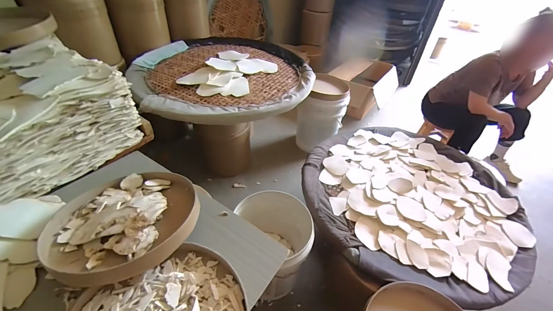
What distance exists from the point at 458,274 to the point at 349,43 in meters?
2.237

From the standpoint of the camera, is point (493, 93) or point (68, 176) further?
point (493, 93)

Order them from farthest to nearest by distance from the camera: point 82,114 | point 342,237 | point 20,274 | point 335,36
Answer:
point 335,36 > point 342,237 > point 82,114 > point 20,274

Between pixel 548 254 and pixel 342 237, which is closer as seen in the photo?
pixel 342 237

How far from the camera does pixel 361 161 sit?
3.673ft

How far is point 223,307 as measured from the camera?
1.479 ft

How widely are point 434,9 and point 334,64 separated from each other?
934 millimetres

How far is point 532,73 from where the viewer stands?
121.3 cm

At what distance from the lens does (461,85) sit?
1293 mm

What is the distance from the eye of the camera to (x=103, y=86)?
633 mm

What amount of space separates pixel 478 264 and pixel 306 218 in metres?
0.558

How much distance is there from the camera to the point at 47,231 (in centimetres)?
51.7

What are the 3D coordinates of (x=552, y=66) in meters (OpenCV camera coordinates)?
(1.216, -0.390, 1.078)

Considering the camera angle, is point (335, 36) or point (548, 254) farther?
point (335, 36)

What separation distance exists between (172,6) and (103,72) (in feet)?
2.913

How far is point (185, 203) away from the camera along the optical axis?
0.629m

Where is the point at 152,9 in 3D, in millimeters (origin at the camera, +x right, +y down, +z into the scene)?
(-623, -735, 1233)

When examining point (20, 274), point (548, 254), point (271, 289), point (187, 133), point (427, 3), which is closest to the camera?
point (20, 274)

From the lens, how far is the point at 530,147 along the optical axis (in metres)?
1.600

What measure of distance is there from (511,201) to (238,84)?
117.1 centimetres

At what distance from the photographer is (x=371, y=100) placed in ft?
5.791

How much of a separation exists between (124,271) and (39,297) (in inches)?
8.04

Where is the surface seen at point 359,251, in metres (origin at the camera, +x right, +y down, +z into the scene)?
(0.265, 0.306, 0.779)
